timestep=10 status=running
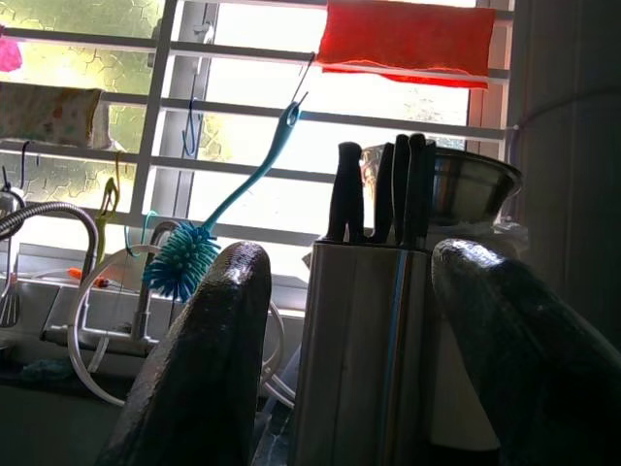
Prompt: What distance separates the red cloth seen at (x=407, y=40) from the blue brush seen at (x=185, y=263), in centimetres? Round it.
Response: 53 centimetres

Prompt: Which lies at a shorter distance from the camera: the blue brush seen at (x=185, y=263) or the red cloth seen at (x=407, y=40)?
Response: The blue brush

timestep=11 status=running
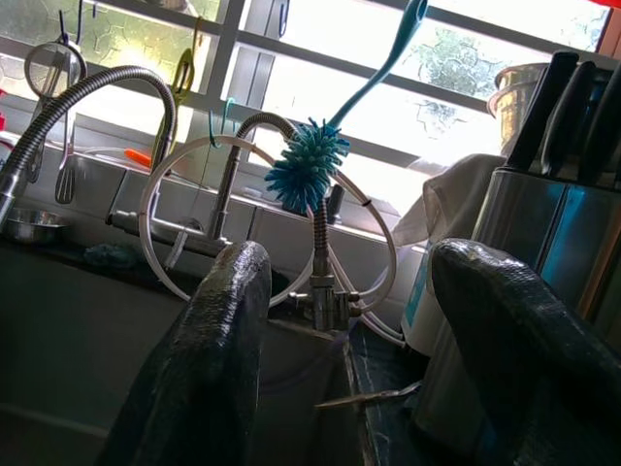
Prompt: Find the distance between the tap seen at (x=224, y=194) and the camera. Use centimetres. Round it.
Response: 51 centimetres

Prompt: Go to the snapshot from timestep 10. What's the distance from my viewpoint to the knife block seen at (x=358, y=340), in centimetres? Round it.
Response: 33 centimetres

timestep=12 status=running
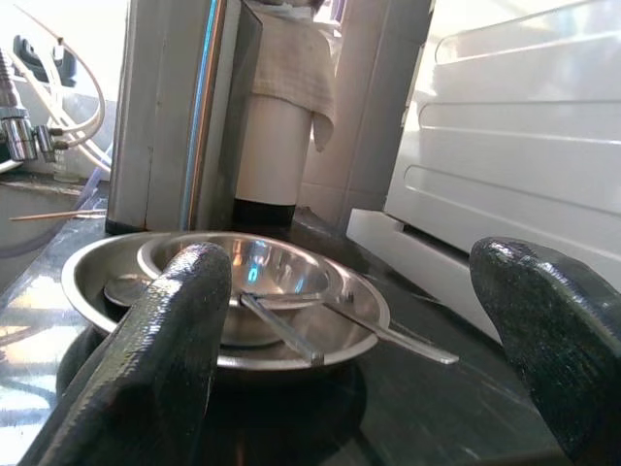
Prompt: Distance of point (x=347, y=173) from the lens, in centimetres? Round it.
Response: 74 centimetres

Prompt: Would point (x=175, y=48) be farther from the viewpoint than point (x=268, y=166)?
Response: No

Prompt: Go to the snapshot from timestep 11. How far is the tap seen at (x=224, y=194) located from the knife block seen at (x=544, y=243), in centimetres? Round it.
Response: 37 centimetres

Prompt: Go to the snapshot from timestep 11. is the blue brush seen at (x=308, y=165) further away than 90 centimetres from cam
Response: No

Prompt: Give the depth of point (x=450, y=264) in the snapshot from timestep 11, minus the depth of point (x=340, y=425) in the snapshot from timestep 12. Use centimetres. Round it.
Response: -10 centimetres

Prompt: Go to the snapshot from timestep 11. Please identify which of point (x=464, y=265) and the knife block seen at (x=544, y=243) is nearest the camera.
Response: Point (x=464, y=265)

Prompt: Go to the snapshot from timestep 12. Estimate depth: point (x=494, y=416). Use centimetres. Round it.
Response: 22 centimetres

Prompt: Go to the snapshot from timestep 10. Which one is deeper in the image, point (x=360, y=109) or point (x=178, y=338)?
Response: Point (x=360, y=109)

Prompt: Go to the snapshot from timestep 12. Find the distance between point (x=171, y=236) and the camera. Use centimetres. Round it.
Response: 26 centimetres

